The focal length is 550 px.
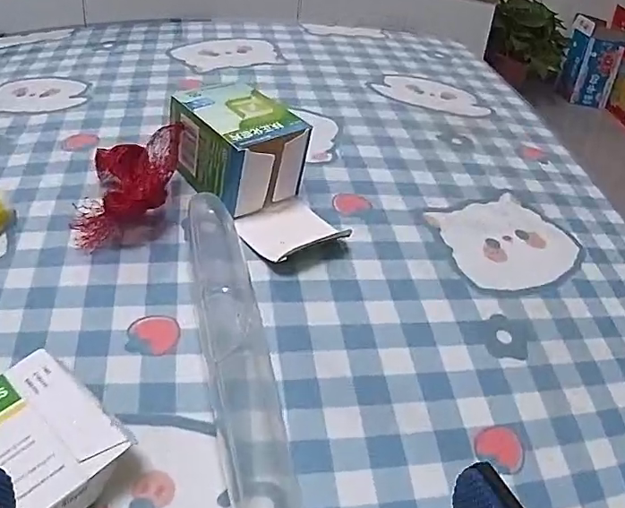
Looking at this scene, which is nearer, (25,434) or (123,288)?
(25,434)

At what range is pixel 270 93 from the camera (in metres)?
0.435

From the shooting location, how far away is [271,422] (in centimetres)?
20.9

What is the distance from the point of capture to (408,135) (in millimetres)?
408

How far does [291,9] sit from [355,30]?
0.909 m

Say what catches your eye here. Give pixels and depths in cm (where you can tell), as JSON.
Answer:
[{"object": "clear plastic tube", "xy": [244, 399]}, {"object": "white tablet box", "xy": [35, 440], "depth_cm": 16.4}]

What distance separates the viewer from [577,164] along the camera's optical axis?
42.6cm

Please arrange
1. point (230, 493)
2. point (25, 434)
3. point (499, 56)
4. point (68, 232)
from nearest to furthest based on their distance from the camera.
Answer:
point (25, 434) < point (230, 493) < point (68, 232) < point (499, 56)

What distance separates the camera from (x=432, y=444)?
0.212 meters

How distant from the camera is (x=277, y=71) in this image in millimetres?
474

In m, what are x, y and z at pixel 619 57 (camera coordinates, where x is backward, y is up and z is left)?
(-1.745, 0.752, -1.156)

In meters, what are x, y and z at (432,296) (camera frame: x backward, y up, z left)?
(-0.278, -0.021, -0.061)

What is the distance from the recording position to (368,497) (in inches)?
7.54

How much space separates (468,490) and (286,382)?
13.1 cm

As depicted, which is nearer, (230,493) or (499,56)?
(230,493)

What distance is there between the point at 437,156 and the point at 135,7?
122.8 cm

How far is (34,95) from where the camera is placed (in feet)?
1.344

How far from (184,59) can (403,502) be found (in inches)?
16.66
